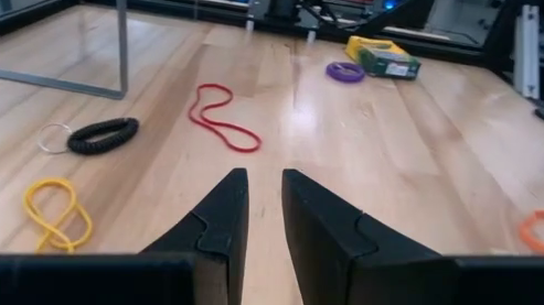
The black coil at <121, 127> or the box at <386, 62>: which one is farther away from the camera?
the box
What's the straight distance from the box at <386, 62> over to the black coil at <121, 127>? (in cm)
37.1cm
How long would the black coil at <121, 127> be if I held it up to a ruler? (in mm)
57mm
